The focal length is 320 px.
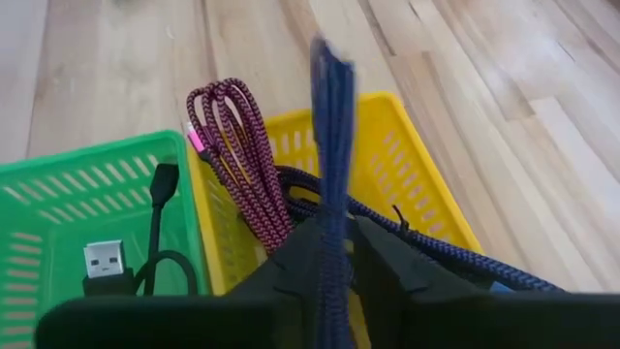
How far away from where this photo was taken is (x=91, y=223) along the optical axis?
0.621 ft

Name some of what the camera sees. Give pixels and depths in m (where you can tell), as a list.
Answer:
- blue braided cable (330, 145)
- yellow basket (425, 166): 0.152 m
- magenta cable (237, 154)
- green basket (58, 194): 0.167 m
- black USB cable (155, 223)

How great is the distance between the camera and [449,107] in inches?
9.42

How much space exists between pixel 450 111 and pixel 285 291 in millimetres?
224

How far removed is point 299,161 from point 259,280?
13.2 cm

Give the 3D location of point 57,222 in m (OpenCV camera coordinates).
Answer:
(-0.147, 0.027, 0.183)

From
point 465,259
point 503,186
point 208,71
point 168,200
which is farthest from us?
point 208,71

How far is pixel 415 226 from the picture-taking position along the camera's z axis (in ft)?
0.55

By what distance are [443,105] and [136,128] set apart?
22.9cm

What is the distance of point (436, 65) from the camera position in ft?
0.84

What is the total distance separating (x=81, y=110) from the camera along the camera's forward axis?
0.23 m

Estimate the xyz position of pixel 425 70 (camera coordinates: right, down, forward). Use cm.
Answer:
(9.6, -8.7, 25.5)

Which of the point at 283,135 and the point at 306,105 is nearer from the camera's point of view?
the point at 283,135

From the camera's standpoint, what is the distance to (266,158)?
14.6 cm

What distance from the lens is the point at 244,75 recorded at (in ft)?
0.82

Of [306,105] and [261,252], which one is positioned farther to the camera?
[306,105]

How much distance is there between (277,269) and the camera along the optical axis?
0.220 ft
